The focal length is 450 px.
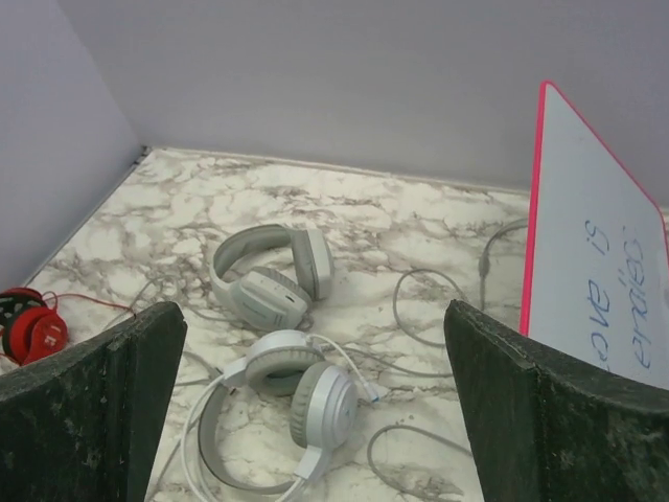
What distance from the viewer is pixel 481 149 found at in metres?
0.78

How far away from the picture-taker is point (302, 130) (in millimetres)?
889

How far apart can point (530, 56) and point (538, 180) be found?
27.8cm

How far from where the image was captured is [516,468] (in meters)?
0.09

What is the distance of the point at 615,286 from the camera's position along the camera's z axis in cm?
48.3

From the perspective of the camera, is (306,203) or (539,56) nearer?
(539,56)

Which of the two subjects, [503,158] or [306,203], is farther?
[306,203]

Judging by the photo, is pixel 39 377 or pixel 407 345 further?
pixel 407 345

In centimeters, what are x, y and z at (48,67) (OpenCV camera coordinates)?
(-55.2, -35.4, 85.9)

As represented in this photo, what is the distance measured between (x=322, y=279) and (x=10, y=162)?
644mm

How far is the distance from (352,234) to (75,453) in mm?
710

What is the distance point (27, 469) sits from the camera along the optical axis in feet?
0.24

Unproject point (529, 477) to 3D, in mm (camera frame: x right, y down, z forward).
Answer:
(37, 43, 87)

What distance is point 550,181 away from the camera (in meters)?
0.47

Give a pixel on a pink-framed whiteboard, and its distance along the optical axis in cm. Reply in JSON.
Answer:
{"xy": [602, 271], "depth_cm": 47.5}

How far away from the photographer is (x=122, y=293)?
30.76 inches

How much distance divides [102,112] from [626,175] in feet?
3.29

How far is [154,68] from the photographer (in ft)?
2.97
